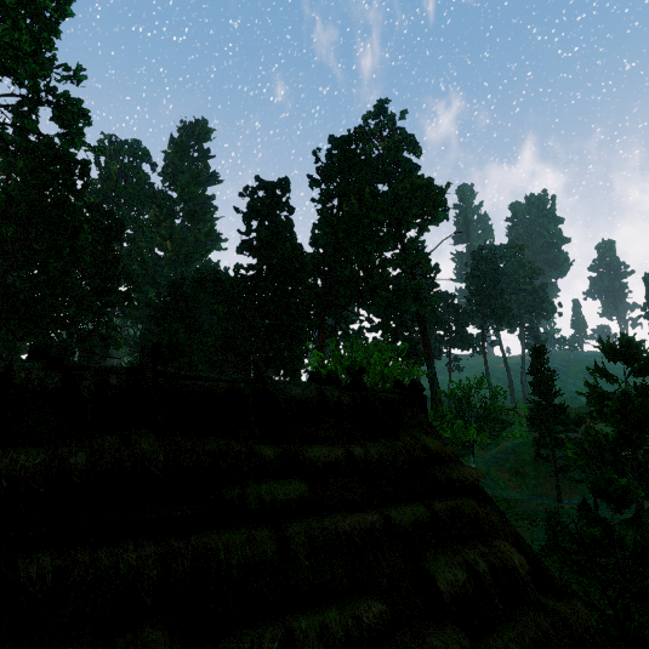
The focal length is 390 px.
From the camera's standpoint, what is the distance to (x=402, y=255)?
1902 inches

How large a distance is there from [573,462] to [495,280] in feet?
137

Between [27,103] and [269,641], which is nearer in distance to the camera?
[269,641]

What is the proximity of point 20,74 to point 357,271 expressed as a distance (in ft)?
110

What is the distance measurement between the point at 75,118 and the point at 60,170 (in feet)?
15.4

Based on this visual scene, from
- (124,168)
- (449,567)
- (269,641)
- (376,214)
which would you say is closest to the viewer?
(269,641)

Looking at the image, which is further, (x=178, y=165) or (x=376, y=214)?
(x=178, y=165)

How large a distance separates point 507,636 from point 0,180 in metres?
63.4

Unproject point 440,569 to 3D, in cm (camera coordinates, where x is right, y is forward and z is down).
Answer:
(133, 439, 276)

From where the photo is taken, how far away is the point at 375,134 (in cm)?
5884

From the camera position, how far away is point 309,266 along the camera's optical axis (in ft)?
147

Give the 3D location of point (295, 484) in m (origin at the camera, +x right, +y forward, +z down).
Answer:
(-0.33, 4.61, 1.87)

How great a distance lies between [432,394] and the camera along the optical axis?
159 feet

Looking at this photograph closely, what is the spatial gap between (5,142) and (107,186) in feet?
119

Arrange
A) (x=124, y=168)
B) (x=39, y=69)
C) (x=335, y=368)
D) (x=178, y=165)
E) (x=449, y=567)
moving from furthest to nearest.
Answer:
(x=178, y=165)
(x=124, y=168)
(x=39, y=69)
(x=335, y=368)
(x=449, y=567)

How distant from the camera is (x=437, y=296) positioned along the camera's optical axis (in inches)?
2839

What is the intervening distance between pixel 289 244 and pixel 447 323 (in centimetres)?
4276

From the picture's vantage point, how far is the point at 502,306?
7172cm

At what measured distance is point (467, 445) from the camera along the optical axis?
3353 centimetres

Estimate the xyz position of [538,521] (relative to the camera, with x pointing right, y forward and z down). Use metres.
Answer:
(15.83, 28.32, 14.46)

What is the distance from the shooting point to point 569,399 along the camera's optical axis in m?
78.3

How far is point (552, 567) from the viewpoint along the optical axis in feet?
72.9
